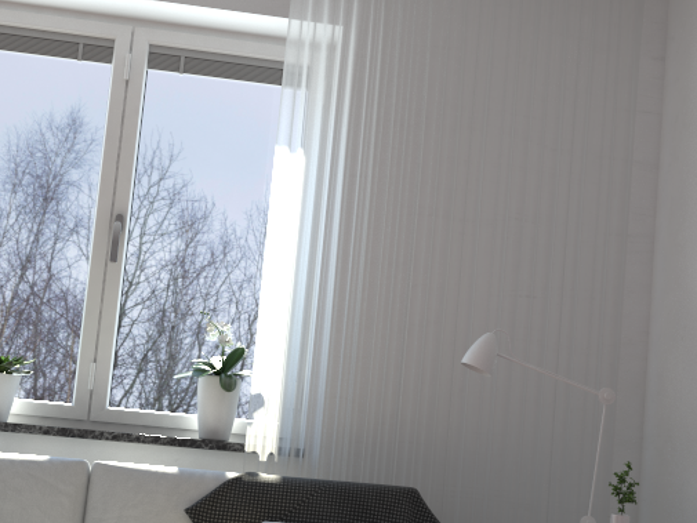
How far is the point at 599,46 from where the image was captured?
175 inches

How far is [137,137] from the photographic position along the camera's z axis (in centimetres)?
449

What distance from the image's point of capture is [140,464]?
3.83 metres

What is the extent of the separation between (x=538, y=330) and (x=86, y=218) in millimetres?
1675

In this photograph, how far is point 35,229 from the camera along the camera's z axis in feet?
14.5

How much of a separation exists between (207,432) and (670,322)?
5.39ft

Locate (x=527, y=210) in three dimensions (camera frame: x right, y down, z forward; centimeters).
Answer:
(64, -18, 434)

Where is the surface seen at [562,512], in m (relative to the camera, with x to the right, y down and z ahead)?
(0.74, 0.87, 4.20)

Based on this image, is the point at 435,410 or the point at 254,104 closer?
the point at 435,410

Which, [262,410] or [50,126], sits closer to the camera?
[262,410]

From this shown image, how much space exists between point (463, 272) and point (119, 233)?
1221mm

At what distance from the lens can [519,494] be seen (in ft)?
13.8

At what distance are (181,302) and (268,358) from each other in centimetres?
49

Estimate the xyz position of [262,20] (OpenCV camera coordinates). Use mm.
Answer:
(-307, -867, 4433)

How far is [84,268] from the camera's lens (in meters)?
4.43

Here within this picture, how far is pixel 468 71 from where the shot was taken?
14.4 feet

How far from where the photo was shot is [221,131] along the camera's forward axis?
15.0 feet

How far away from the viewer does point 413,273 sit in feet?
14.0

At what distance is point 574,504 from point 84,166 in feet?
6.98

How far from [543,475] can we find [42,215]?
201 centimetres
